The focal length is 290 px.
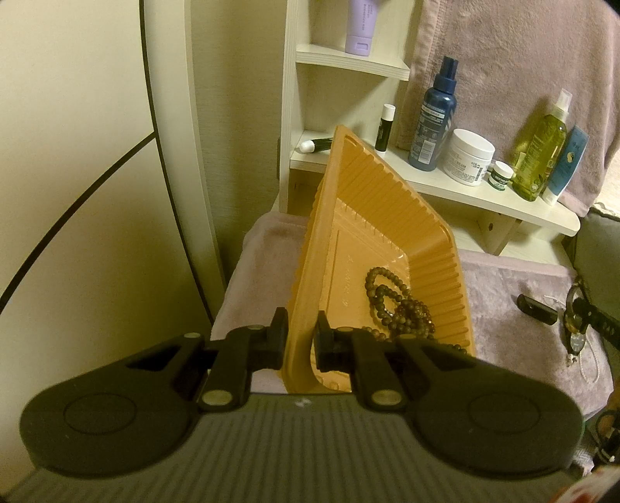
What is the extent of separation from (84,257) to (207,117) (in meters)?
0.275

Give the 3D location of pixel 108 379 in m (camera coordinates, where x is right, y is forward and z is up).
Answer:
(-0.051, 0.057, -0.035)

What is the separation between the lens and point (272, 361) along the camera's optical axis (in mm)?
87

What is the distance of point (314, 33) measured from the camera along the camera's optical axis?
287mm

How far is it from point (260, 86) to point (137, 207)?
9.88 inches

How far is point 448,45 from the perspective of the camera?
25.8 centimetres

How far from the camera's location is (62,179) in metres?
0.221

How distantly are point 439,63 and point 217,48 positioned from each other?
0.970 feet

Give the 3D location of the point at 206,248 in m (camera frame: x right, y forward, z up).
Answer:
(-0.200, 0.572, -0.005)

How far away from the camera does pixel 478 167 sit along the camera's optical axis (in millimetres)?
309

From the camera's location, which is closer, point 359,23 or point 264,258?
point 359,23

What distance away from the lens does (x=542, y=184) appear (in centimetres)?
30.7

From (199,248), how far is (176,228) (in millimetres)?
75

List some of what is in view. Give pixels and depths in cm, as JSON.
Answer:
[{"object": "orange ribbed tray", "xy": [426, 240], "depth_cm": 35.4}]

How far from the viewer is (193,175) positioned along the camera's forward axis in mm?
438

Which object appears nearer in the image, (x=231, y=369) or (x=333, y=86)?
(x=231, y=369)

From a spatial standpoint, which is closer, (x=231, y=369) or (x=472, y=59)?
(x=231, y=369)

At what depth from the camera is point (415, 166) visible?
345 millimetres
